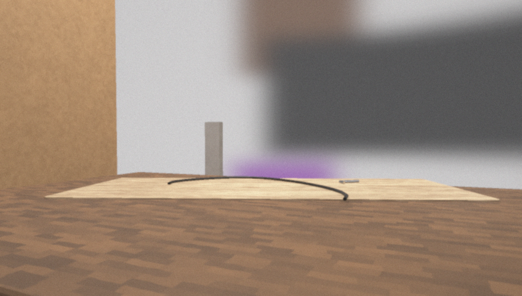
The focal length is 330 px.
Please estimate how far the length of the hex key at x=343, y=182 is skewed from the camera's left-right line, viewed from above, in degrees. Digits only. 14
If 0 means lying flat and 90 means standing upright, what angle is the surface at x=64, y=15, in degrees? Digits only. 90
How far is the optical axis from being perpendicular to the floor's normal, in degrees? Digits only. 1
